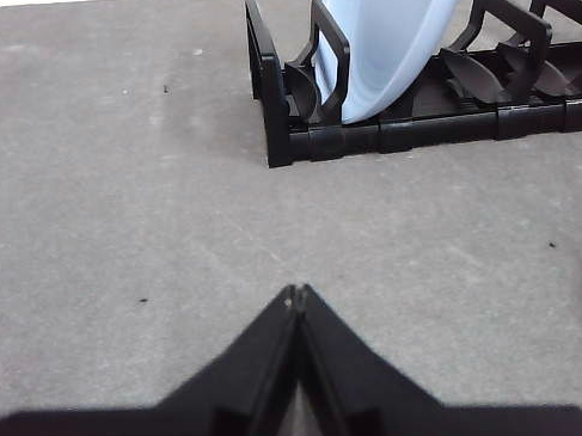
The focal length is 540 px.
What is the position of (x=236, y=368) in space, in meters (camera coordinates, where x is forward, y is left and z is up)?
(0.091, 0.009, -0.025)

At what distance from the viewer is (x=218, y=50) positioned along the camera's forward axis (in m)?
0.521

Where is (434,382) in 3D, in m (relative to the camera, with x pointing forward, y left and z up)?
(0.233, -0.061, -0.070)

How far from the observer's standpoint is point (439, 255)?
0.293m

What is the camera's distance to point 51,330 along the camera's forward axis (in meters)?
0.260

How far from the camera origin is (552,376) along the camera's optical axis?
0.766 feet

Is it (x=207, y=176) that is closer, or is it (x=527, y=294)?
(x=527, y=294)

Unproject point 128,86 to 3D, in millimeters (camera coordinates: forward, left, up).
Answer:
(463, 139, 113)

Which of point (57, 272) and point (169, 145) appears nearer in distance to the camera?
point (57, 272)

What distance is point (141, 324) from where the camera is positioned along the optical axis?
0.262 meters

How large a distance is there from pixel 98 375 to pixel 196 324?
47 mm

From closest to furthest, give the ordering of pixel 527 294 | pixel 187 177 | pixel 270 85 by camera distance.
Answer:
pixel 527 294
pixel 270 85
pixel 187 177

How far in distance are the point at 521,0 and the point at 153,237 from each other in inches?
20.61

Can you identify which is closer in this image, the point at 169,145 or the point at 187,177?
the point at 187,177

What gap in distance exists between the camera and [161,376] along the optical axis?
0.239m

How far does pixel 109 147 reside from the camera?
1.266 feet

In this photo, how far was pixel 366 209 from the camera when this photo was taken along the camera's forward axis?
12.80 inches

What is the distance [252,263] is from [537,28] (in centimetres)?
24.5

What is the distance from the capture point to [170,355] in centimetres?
24.8

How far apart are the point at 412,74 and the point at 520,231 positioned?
0.107m

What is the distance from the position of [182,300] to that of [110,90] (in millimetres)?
257

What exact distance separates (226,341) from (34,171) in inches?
7.91

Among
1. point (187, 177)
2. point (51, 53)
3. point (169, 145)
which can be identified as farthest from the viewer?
point (51, 53)
